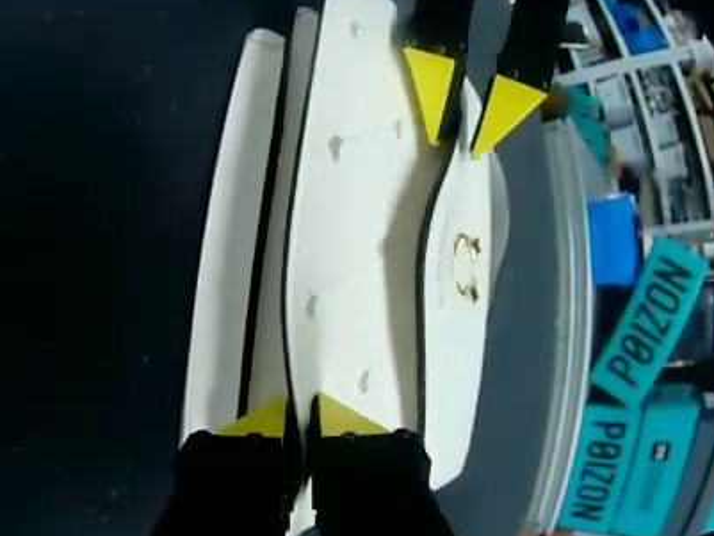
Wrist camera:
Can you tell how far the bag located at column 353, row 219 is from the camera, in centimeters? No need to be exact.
around 13 centimeters
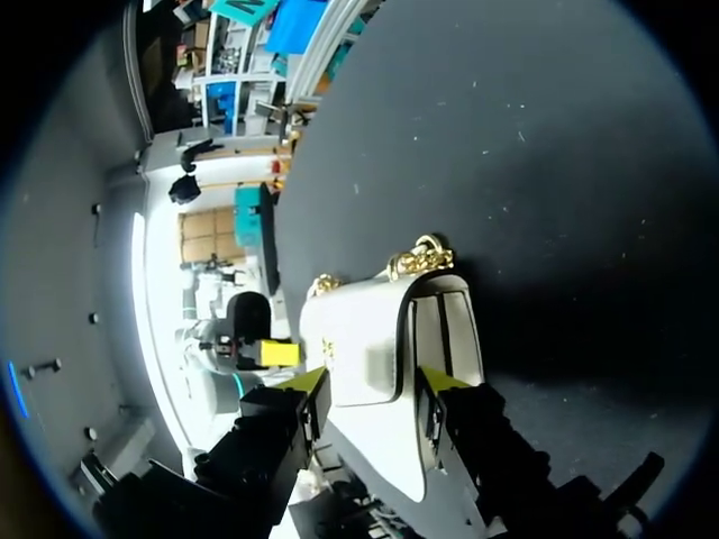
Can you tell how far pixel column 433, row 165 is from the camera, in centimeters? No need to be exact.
around 13 centimeters
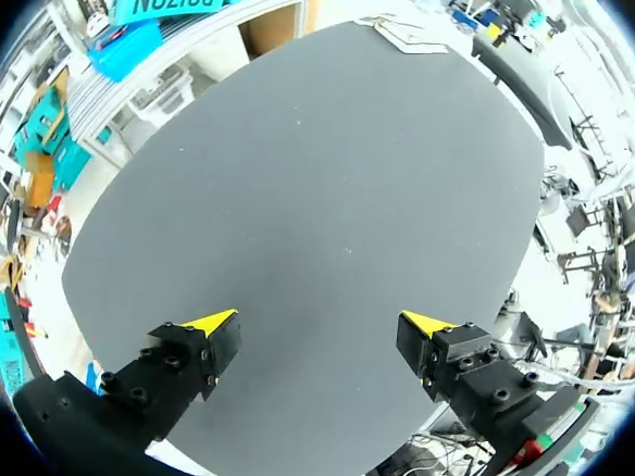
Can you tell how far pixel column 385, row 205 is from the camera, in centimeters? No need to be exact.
around 32 centimeters
